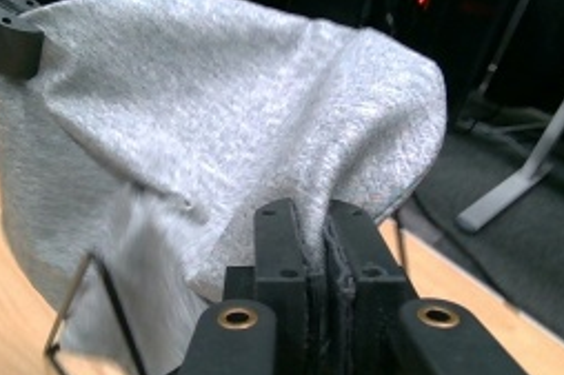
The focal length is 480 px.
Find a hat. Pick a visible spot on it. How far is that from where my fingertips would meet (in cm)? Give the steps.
Where the fingertips would meet: at (303, 234), depth ≈ 11.2 cm
Hat: at (220, 120), depth ≈ 18.2 cm
Forward = object depth - fingertip depth = 18.2 - 11.2 = 7.0 cm
Right of the fingertips ≈ -2.6 cm
Down from the fingertips ≈ -3.9 cm
Total distance = √(forward² + right² + down²) = √(7.0² + (-2.6)² + (-3.9)²) = 8.4 cm
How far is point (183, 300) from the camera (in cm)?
16.2
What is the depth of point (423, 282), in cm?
39.0
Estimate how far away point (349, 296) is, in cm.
8.1
